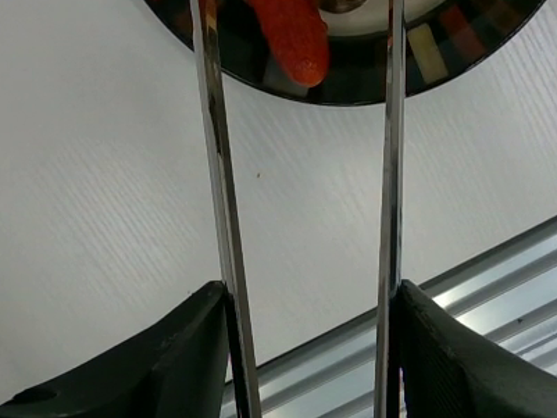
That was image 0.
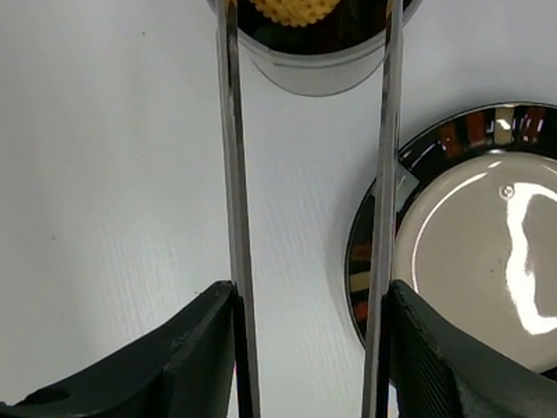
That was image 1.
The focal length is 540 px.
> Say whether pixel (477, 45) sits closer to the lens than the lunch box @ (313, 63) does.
no
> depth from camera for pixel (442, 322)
about 11.0 centimeters
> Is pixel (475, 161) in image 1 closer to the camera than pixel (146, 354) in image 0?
no
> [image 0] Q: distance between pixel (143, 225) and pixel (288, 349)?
about 11.7 centimeters
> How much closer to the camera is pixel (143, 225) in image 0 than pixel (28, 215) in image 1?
8.4 centimeters
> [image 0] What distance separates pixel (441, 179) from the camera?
about 29.9 centimeters
